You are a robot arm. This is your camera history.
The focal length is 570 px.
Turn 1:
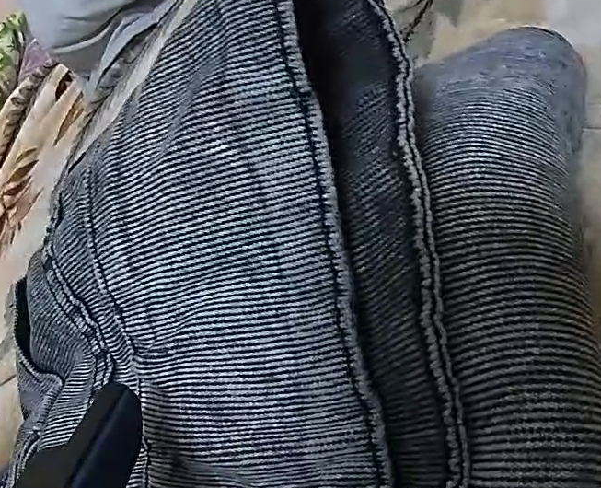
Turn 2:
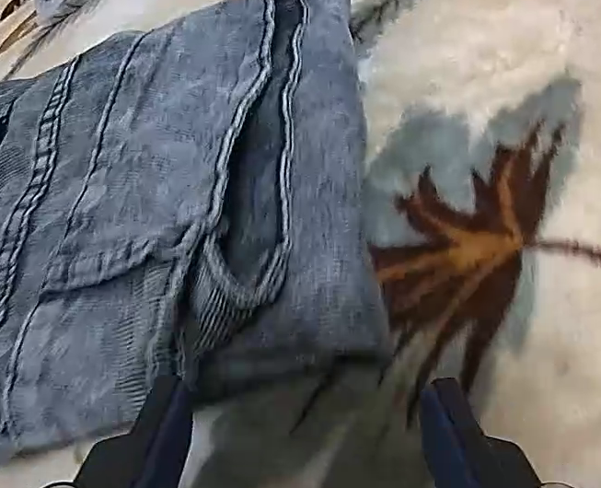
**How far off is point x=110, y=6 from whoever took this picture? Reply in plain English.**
The camera is separated from point x=110, y=6 by 431 millimeters.

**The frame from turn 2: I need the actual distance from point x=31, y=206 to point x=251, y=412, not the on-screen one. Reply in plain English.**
Taking depth into account, point x=31, y=206 and point x=251, y=412 are 116 millimeters apart.

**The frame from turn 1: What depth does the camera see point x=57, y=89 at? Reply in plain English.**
From where the picture was taken, point x=57, y=89 is about 626 millimeters away.

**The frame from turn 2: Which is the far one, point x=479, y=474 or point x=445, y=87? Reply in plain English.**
Out of point x=479, y=474 and point x=445, y=87, the one further from the camera is point x=445, y=87.

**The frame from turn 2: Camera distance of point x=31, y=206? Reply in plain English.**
In camera coordinates, point x=31, y=206 has a depth of 202 millimeters.

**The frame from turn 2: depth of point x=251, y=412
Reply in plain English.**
The picture puts point x=251, y=412 at a depth of 168 millimeters.

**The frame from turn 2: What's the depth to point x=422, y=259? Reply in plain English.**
The distance between the lens and point x=422, y=259 is 172 millimeters.

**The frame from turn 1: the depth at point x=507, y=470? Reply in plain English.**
The camera's distance to point x=507, y=470 comes out to 77 millimeters.

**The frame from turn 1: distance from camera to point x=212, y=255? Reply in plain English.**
The camera's distance to point x=212, y=255 comes out to 102 millimeters.

